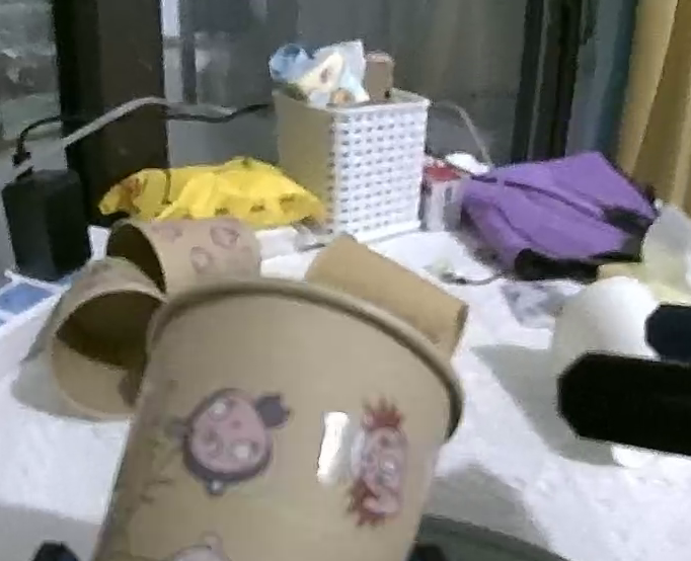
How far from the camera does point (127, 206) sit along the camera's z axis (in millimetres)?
442

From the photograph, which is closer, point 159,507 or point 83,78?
point 159,507

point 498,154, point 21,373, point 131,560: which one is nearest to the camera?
point 131,560

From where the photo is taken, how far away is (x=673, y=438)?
0.366 feet

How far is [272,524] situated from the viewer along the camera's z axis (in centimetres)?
8.8

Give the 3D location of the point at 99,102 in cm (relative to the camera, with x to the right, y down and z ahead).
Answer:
(-19.5, -15.5, 47.4)

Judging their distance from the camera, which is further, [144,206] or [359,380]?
[144,206]

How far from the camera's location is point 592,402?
4.96 inches

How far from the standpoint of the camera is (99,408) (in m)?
0.301

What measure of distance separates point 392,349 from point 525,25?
114.6 cm

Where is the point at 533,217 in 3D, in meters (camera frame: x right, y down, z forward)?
(0.162, -0.059, 0.519)

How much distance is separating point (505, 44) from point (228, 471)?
1.142 meters

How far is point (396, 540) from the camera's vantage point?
0.100 m

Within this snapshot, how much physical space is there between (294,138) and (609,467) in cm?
34.6

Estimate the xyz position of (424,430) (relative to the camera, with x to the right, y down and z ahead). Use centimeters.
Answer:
(1.5, 2.7, 11.0)

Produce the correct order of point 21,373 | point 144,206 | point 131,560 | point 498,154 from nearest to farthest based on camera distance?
point 131,560 < point 21,373 < point 144,206 < point 498,154

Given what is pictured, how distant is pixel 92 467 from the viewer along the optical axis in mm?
269

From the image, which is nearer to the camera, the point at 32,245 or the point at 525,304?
the point at 32,245

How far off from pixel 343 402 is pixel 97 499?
201 millimetres

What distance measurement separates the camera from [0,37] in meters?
0.444

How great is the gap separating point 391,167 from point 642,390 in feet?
1.321

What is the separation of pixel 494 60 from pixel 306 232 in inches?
29.37

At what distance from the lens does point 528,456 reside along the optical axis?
302 mm
